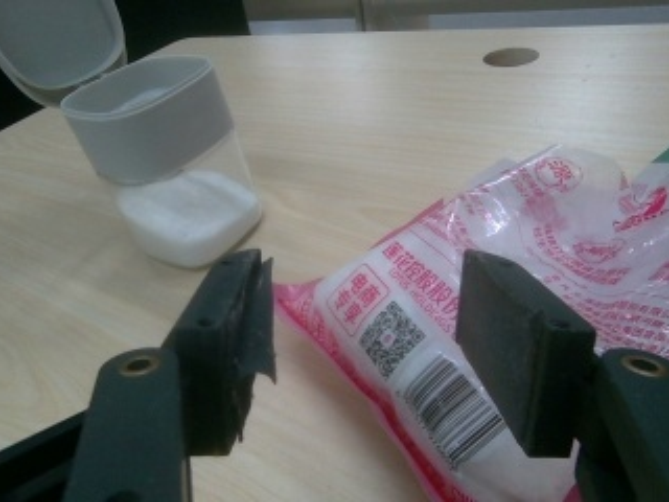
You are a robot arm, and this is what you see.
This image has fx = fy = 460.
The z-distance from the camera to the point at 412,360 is 6 in.
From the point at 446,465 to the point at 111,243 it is 11 in.
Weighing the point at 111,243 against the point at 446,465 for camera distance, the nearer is the point at 446,465.
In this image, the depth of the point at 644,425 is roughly 2 in.
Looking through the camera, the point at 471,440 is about 5 in away.
